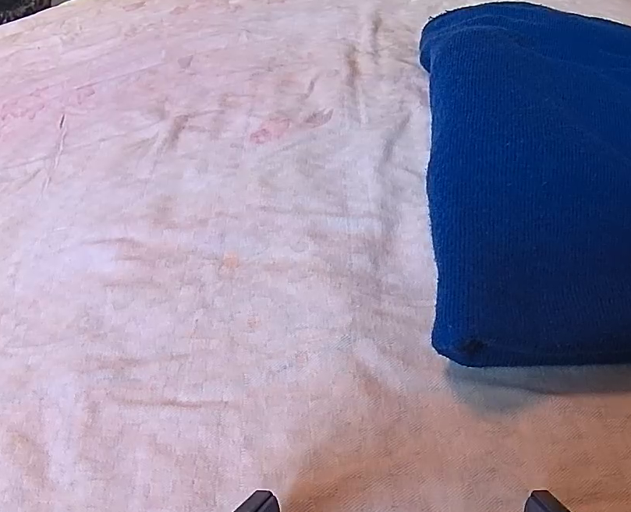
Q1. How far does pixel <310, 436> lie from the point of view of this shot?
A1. around 0.184 m

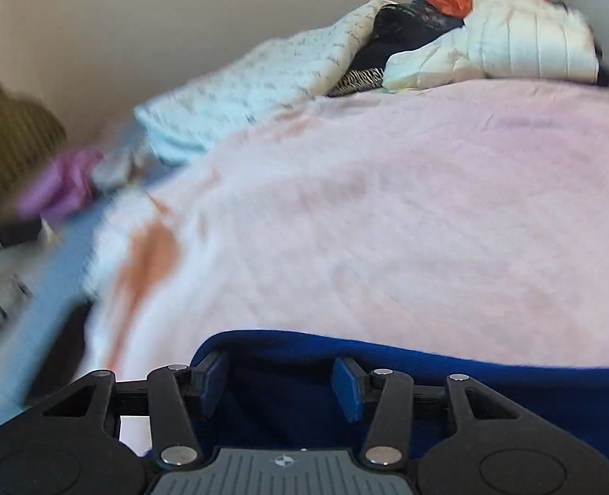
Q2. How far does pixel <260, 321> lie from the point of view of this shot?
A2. around 0.248 m

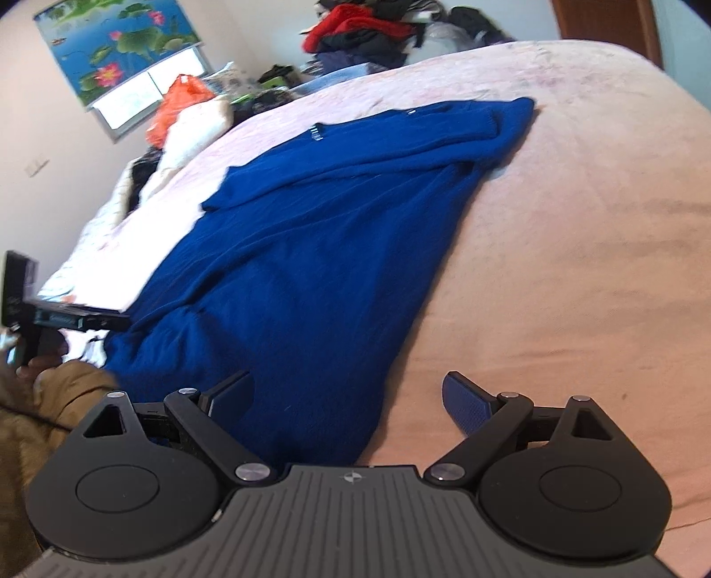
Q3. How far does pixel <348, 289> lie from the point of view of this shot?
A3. around 0.226 m

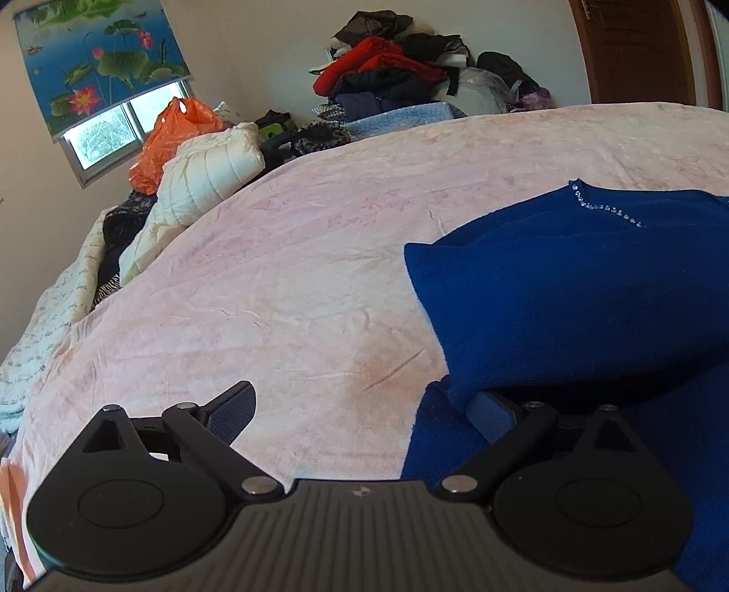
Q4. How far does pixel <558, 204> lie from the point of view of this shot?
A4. around 0.259 m

